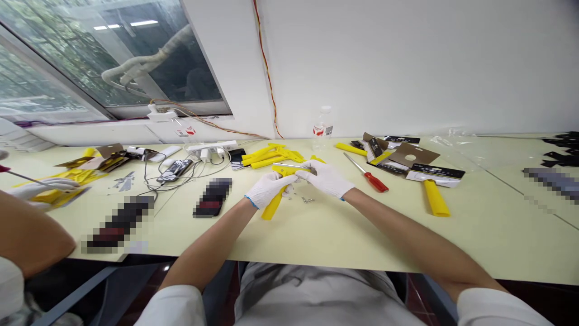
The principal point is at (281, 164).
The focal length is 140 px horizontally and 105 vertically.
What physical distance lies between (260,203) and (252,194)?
3.4cm

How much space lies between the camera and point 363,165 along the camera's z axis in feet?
1.711

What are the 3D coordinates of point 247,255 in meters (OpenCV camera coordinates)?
(-0.077, 0.277, 0.329)

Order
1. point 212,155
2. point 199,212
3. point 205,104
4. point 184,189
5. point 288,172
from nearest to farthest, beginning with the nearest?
point 288,172 < point 199,212 < point 184,189 < point 212,155 < point 205,104

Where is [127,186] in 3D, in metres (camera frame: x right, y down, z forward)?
(-0.572, 0.111, 0.538)

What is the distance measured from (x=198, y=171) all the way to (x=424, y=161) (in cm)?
82.5

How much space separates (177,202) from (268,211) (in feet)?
0.986

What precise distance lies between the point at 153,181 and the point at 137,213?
146 millimetres

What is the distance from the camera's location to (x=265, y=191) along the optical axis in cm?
31.4

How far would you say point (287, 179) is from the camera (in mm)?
342

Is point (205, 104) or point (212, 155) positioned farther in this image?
point (205, 104)

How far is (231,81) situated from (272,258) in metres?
0.707

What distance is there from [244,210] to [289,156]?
333 millimetres

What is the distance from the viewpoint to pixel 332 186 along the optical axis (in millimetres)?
309

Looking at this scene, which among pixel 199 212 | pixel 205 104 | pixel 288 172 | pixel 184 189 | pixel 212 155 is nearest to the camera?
pixel 288 172

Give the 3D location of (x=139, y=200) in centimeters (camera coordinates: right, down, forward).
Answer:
(-44.2, 15.4, 45.0)

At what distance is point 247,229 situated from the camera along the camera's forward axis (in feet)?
1.215

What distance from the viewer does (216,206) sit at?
42.6cm

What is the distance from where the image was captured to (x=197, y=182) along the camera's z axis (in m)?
0.515

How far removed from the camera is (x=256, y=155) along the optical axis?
0.558m

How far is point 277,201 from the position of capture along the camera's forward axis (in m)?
0.356

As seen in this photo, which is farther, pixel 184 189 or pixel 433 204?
pixel 184 189

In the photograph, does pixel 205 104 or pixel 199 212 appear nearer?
pixel 199 212
